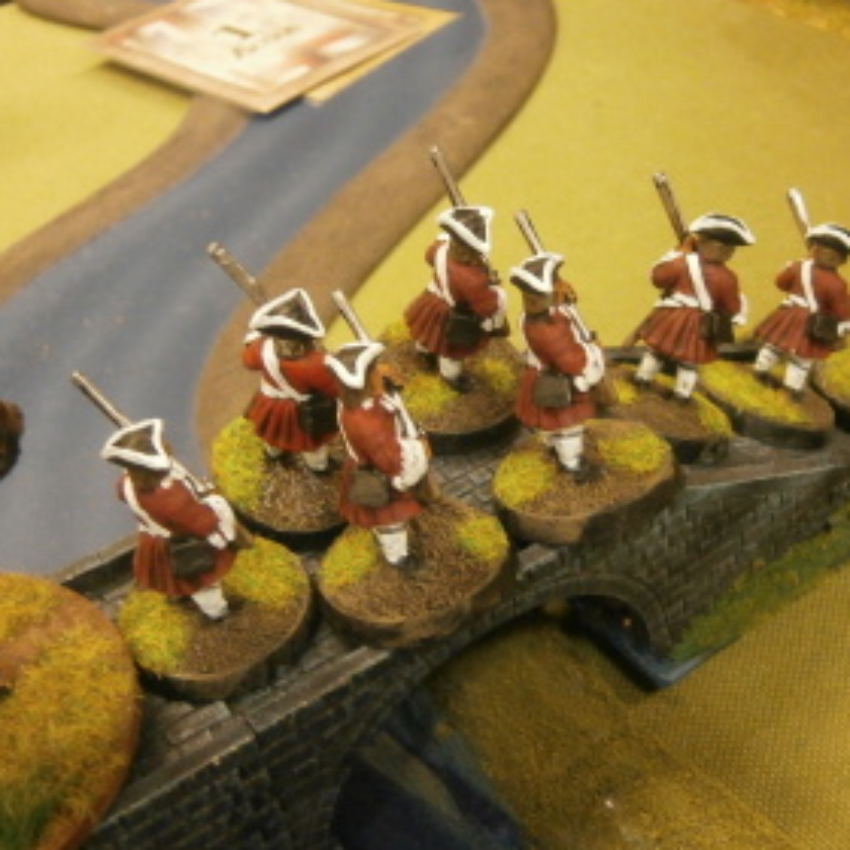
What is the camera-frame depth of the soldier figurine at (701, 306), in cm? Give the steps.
Opposite edges: (720, 214), (676, 397)
Real size across the line of sight ~ 2.9 cm
Size in pixels = sqrt((720 - 676)**2 + (397 - 214)**2) = 188 px
Focal length ~ 1220 px
Depth = focal length * real size / size in pixels = 1220 * 2.9 / 188 = 18.8 cm
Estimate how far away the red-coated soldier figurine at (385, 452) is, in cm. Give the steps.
Opposite edges: (373, 341), (395, 567)
Real size across the line of sight ~ 2.9 cm
Size in pixels = sqrt((395 - 373)**2 + (567 - 341)**2) = 227 px
Depth = focal length * real size / size in pixels = 1220 * 2.9 / 227 = 15.6 cm
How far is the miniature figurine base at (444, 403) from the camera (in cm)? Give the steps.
Opposite edges: (386, 362), (520, 363)
Real size across the line of sight ~ 2.1 cm
Size in pixels = sqrt((520 - 386)**2 + (363 - 362)**2) = 134 px
Depth = focal length * real size / size in pixels = 1220 * 2.1 / 134 = 19.1 cm
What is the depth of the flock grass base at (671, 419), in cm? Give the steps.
Opposite edges: (608, 369), (727, 451)
Real size across the line of sight ~ 2.3 cm
Size in pixels = sqrt((727 - 608)**2 + (451 - 369)**2) = 145 px
Depth = focal length * real size / size in pixels = 1220 * 2.3 / 145 = 19.4 cm
